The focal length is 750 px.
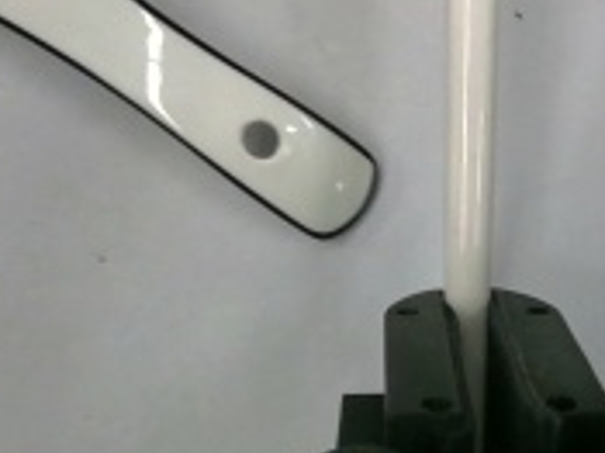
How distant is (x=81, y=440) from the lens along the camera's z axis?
145 millimetres

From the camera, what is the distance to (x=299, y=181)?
13.0 centimetres

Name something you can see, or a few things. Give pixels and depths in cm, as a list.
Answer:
- thin white chopstick [468, 77]: 8.3 cm

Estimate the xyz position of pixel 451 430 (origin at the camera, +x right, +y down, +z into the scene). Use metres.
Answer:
(0.015, 0.020, 0.071)

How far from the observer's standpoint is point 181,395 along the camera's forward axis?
5.56 inches

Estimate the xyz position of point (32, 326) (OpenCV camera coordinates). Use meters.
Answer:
(-0.049, 0.019, 0.145)

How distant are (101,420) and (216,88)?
0.065m

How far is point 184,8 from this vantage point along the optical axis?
13.8cm

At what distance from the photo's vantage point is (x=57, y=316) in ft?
0.473

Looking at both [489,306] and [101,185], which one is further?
[101,185]

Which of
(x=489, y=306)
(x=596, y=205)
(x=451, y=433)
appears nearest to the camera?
(x=451, y=433)

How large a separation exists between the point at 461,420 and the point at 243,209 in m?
0.075

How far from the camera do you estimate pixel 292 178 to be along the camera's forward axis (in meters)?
0.130

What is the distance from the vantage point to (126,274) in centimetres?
14.2

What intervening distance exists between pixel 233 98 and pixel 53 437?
0.237ft

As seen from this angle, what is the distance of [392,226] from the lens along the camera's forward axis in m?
0.134

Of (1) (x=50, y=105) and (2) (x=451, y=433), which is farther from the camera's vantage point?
(1) (x=50, y=105)
